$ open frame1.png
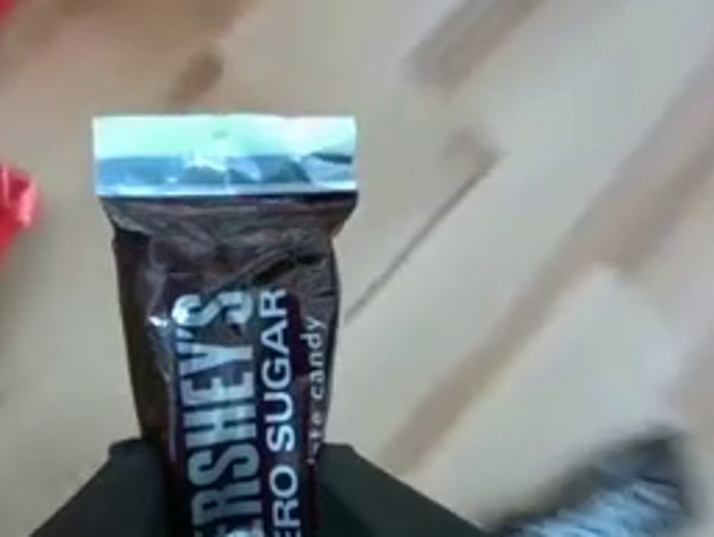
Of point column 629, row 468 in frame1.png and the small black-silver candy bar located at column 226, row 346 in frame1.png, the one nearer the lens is the small black-silver candy bar located at column 226, row 346 in frame1.png.
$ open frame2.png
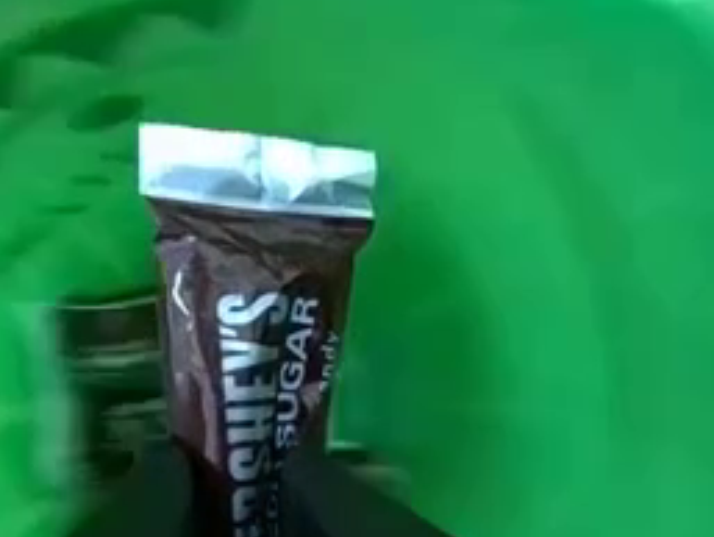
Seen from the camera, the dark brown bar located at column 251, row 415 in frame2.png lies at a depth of 10.3 cm.
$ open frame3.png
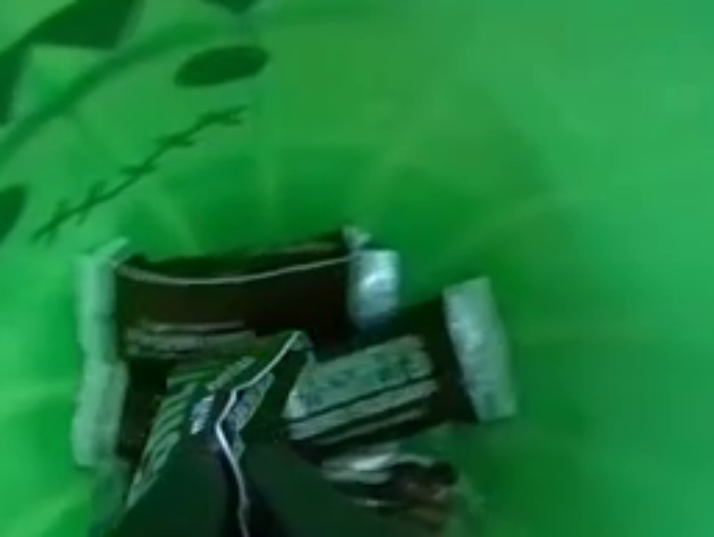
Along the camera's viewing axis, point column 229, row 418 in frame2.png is 10.2 cm out.
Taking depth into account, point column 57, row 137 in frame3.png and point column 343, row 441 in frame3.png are 9.6 cm apart.
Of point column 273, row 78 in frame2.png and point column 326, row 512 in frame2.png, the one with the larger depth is point column 273, row 78 in frame2.png.
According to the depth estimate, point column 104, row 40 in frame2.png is 15.1 cm from the camera.
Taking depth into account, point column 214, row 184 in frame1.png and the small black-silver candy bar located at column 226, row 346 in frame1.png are 1.9 cm apart.
